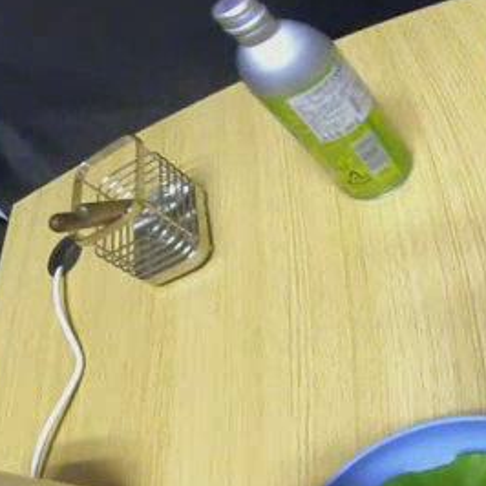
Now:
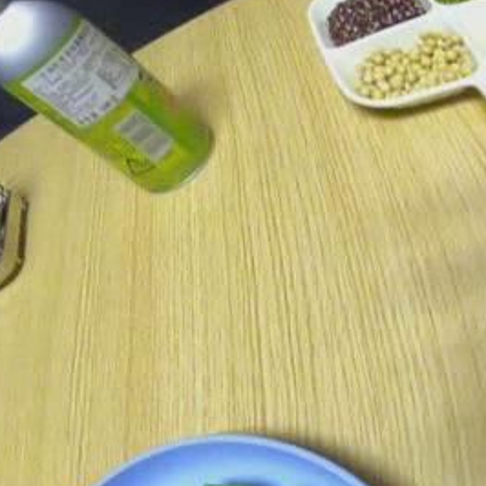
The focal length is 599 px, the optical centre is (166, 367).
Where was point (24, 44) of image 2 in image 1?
[288, 64]
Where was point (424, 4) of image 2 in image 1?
out of view
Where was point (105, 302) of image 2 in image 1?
[318, 295]
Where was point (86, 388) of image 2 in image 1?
[308, 372]
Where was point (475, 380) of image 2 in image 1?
out of view
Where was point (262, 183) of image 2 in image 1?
[467, 203]
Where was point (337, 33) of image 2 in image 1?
out of view
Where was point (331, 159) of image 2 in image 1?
out of view
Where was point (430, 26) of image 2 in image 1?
out of view
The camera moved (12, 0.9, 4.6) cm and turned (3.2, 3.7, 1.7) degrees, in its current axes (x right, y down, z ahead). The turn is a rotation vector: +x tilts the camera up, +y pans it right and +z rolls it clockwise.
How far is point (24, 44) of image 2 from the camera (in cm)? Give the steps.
Match in image 1: (288, 64)
Lens distortion: too large to triangulate
Estimated depth ≈ 26.0 cm
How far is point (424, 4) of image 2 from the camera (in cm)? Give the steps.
Match in image 1: out of view, so can't triangulate
Estimated depth ≈ 27.2 cm
